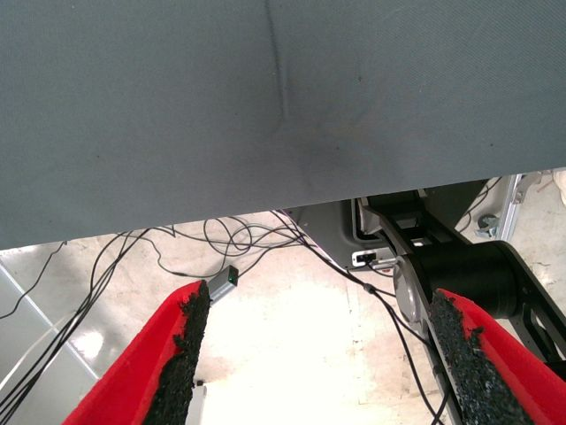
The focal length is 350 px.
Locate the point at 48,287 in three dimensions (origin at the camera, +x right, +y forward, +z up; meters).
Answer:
(-1.022, 1.443, -0.302)

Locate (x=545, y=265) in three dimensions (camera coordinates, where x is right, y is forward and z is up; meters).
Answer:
(1.156, 1.537, -0.222)

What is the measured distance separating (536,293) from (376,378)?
5.770ft

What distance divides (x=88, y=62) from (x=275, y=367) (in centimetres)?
193.6

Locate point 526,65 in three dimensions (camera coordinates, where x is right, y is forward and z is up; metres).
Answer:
(0.146, 0.209, 0.093)

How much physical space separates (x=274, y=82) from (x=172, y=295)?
0.158 meters

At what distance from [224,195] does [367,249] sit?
84.7cm

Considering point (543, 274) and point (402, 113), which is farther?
point (543, 274)

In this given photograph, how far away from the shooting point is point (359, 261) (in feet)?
3.499

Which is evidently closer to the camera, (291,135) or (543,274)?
(291,135)

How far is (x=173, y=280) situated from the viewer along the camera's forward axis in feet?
4.906

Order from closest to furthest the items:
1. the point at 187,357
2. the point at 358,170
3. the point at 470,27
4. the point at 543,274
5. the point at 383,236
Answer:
the point at 187,357
the point at 470,27
the point at 358,170
the point at 383,236
the point at 543,274

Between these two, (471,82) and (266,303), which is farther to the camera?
(266,303)

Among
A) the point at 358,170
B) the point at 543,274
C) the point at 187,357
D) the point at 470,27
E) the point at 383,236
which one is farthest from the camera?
the point at 543,274

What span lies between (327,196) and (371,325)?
1.621 meters

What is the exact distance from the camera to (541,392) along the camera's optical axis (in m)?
0.062

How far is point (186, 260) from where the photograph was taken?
1.436m

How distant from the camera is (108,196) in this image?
0.243 m

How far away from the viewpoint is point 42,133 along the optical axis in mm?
215

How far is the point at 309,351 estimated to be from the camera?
1819mm

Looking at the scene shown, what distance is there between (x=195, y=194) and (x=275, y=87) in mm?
94

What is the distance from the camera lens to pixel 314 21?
18.8 centimetres

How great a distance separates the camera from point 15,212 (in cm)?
24.6
